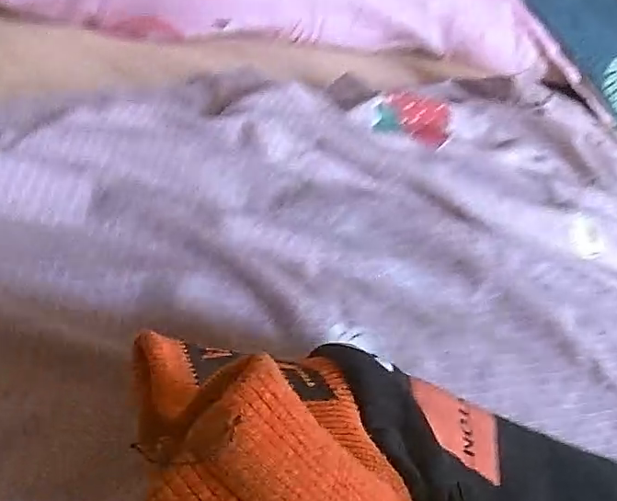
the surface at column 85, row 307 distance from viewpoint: 17 cm
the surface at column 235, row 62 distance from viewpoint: 39 cm
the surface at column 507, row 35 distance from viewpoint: 65 cm
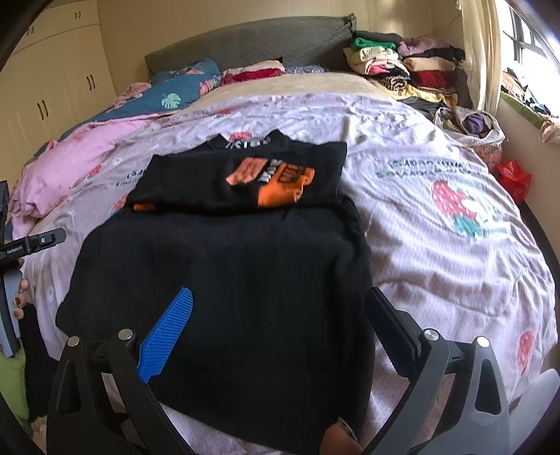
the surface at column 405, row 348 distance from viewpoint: 6 cm
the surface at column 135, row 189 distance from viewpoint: 32 cm
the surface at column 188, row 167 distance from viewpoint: 35 cm
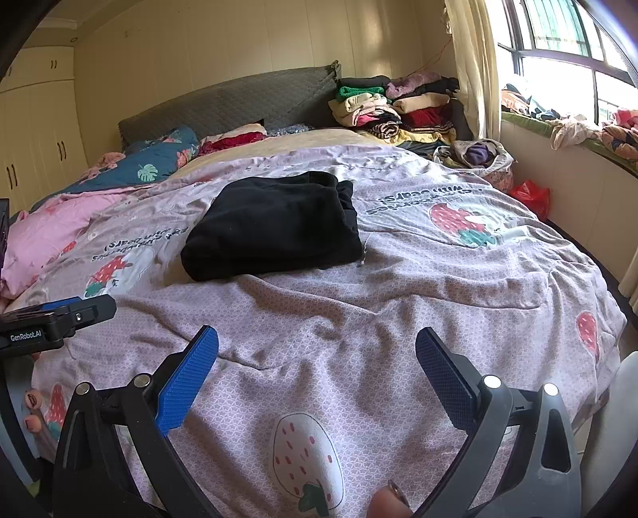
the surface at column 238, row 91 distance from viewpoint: 165 cm
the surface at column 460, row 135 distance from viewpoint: 140 cm
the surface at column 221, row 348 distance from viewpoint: 18 cm
